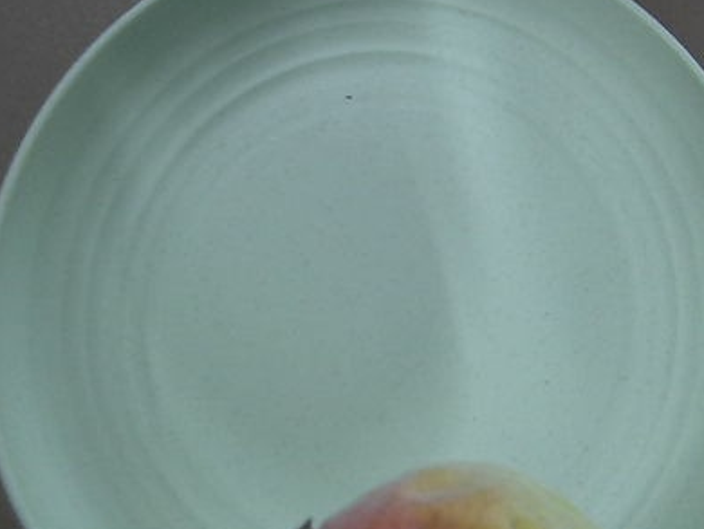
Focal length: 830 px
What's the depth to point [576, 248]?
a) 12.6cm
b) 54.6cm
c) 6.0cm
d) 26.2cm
d
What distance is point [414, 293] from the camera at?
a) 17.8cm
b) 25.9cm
b
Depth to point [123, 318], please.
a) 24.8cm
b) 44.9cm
a
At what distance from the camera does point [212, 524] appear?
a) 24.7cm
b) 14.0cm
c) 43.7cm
a
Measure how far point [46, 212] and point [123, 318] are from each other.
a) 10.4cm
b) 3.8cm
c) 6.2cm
b
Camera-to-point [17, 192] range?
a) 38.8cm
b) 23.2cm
b
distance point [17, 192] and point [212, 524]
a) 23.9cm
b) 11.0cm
b
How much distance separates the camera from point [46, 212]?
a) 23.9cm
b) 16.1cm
a
